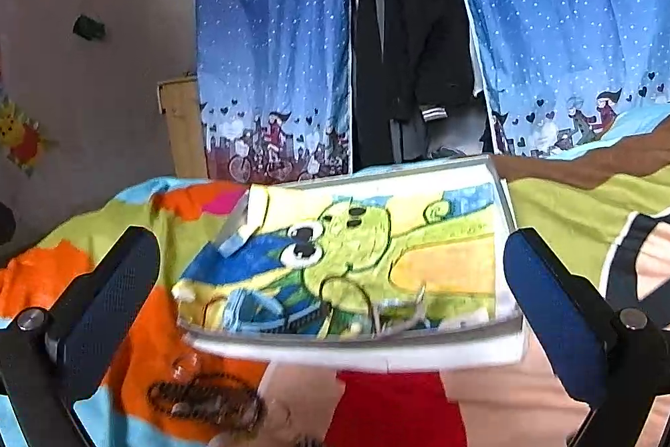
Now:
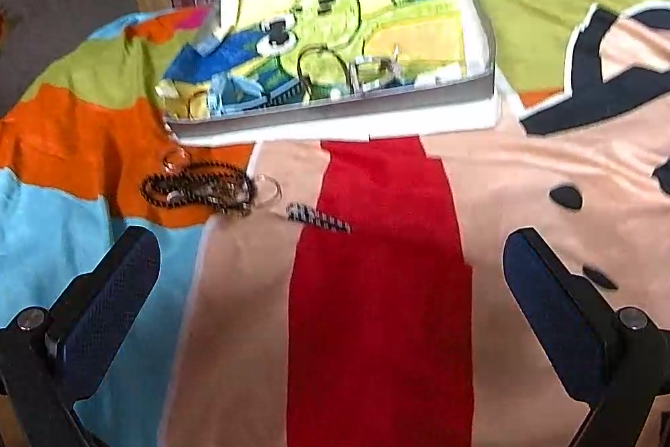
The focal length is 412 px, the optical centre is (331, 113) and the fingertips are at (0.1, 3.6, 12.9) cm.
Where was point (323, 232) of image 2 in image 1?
out of view
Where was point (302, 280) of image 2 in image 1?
out of view
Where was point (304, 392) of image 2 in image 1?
out of view
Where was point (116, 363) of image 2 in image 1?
out of view
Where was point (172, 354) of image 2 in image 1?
out of view
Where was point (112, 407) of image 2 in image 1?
out of view
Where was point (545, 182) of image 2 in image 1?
[564, 427]
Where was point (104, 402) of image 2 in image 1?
out of view
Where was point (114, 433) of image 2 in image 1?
out of view
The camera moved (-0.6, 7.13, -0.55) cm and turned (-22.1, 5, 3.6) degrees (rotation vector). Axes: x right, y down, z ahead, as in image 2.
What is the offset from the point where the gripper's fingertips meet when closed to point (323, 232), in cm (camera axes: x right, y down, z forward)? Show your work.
In image 1: out of view, so can't triangulate
Depth ≈ 30.0 cm
Right of the camera ≈ -0.6 cm
Down from the camera ≈ 8.9 cm
From the fingertips = (right, down, depth) - fingertips = (-0.6, 8.9, 30.0) - (0.1, 3.6, 12.9) = (-0.7, 5.3, 17.1) cm
Between the fingers? no
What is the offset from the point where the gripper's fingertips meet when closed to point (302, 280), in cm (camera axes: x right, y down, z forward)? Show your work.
In image 1: out of view, so can't triangulate
Depth ≈ 25.4 cm
Right of the camera ≈ -1.9 cm
Down from the camera ≈ 10.9 cm
From the fingertips = (right, down, depth) - fingertips = (-1.9, 10.9, 25.4) - (0.1, 3.6, 12.9) = (-2.0, 7.3, 12.5) cm
Between the fingers? no
